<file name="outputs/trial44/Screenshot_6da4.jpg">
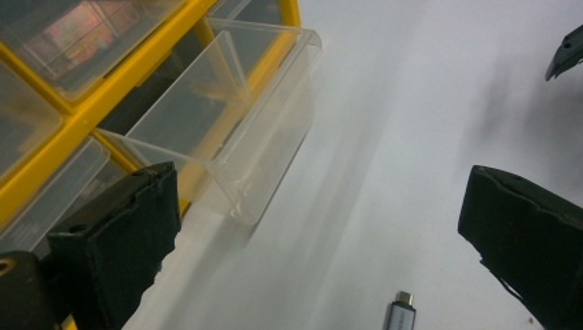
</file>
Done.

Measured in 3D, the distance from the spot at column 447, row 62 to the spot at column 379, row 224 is 8 in.
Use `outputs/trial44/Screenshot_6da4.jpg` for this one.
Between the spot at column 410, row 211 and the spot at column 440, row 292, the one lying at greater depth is the spot at column 410, row 211.
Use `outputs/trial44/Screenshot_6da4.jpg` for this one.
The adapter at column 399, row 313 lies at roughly 7 in from the camera.
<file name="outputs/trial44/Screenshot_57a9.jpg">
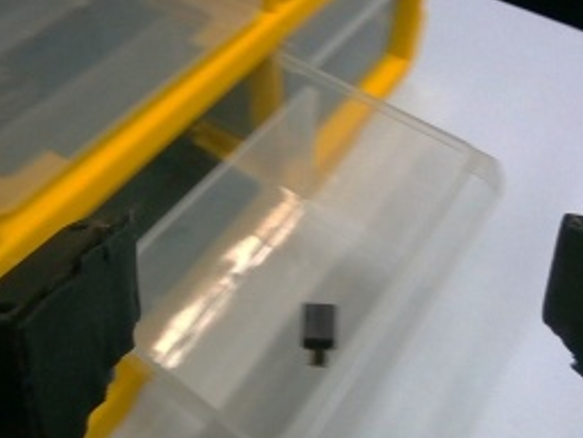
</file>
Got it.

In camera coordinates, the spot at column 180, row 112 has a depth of 6 in.
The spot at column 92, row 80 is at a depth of 5 in.
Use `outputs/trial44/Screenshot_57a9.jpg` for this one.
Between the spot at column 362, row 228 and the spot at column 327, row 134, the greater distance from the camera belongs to the spot at column 362, row 228.
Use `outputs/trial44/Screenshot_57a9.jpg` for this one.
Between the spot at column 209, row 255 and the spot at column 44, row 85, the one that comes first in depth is the spot at column 44, row 85.
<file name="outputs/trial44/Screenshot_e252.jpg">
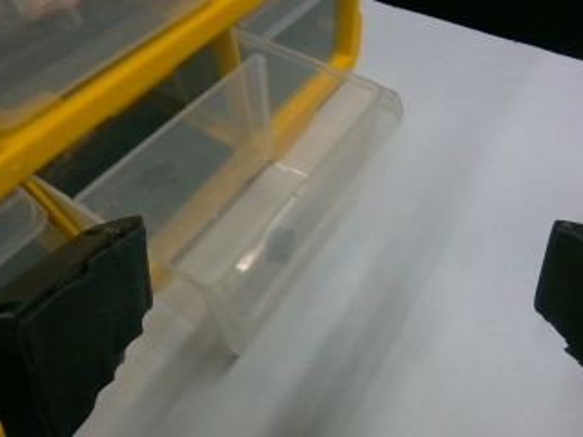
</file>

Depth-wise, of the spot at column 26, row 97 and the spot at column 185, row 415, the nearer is the spot at column 26, row 97.
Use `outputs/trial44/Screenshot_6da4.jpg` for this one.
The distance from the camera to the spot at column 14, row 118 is 5 in.
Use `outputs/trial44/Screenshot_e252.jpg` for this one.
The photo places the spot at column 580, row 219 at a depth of 10 in.
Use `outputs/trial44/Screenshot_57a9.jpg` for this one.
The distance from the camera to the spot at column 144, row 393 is 9 in.
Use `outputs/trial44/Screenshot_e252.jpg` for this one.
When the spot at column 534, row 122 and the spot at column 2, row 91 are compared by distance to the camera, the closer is the spot at column 2, row 91.
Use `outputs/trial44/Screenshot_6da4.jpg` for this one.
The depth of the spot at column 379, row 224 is 9 in.
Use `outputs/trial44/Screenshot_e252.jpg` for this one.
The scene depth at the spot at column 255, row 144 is 10 in.
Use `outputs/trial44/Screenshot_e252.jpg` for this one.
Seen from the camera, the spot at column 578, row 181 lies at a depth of 10 in.
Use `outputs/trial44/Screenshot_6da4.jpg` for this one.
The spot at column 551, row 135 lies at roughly 9 in from the camera.
